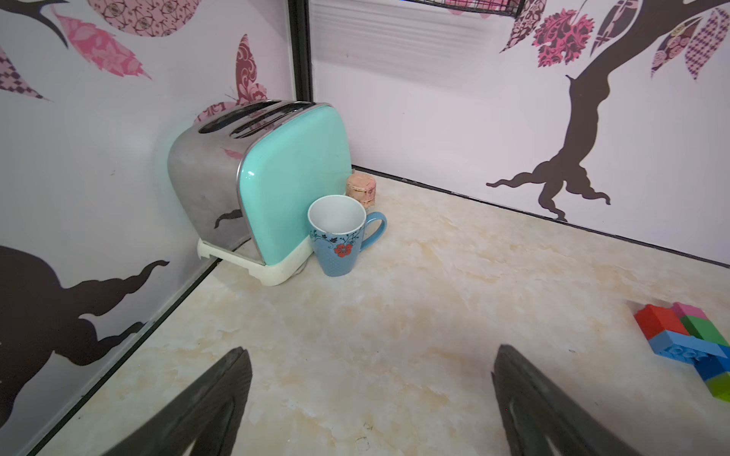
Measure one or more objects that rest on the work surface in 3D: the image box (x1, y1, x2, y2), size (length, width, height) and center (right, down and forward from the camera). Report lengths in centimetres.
1. blue floral mug: [308, 195, 387, 277]; [11.3, 8.1, 10.5]; [-2.6, 1.8, 40.1] cm

